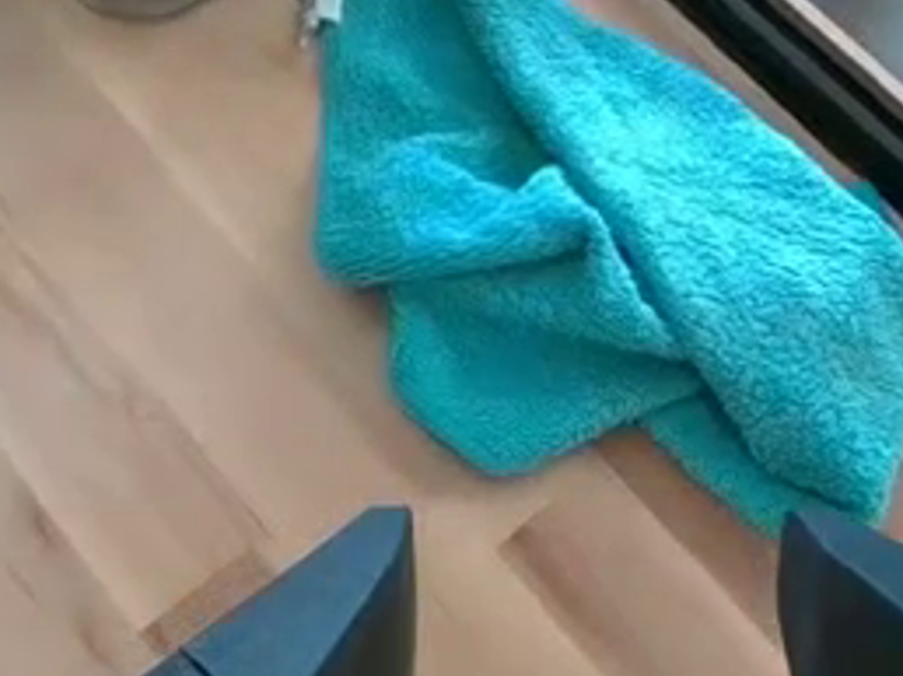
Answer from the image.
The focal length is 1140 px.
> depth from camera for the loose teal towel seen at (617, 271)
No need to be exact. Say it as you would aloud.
thirty-three centimetres
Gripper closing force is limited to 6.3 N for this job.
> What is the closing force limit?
The closing force is limited to 6.3 N.
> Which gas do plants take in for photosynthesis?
Carbon dioxide
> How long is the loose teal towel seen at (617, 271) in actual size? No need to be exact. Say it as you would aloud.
twenty-three centimetres
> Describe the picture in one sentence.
A crumpled teal cloth lies on a light wooden surface, with dark gripper fingers at the bottom edge.
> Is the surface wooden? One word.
Yes
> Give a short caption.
Rumpled teal cloth on wood
